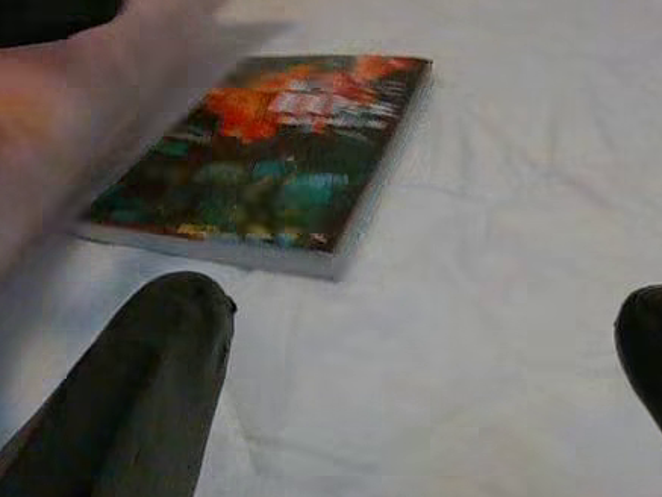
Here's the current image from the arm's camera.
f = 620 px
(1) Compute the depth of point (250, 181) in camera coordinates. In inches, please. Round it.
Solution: about 14 in
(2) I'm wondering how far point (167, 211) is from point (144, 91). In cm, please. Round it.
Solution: about 8 cm
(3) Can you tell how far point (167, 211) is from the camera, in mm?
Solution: about 336 mm
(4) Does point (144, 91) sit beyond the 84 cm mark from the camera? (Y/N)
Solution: N
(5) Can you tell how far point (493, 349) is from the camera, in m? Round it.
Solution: about 0.26 m
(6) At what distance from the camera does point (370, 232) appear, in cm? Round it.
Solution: about 32 cm
